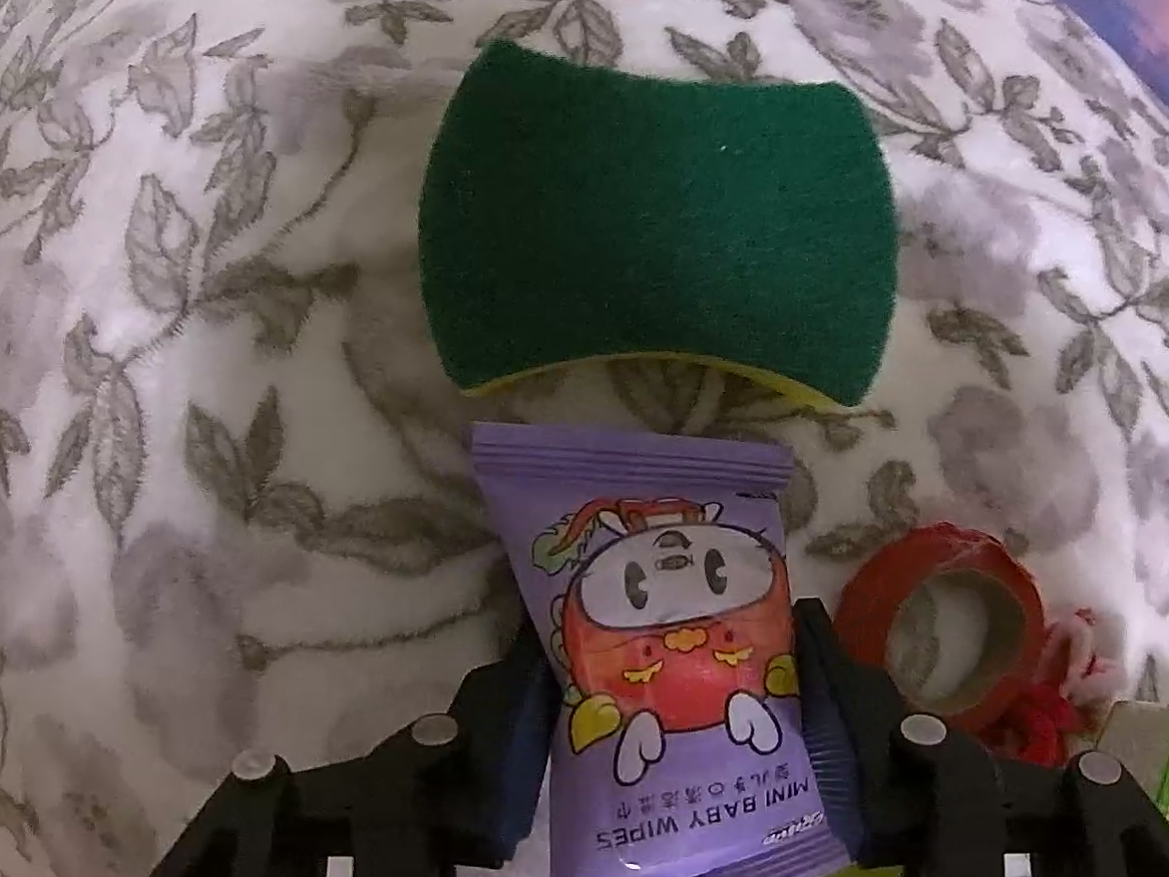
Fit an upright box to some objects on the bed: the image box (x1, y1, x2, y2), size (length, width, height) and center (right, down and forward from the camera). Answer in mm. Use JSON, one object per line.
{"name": "green sponge", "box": [419, 42, 897, 405], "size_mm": [97, 69, 40], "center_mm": [15, -43, 128]}

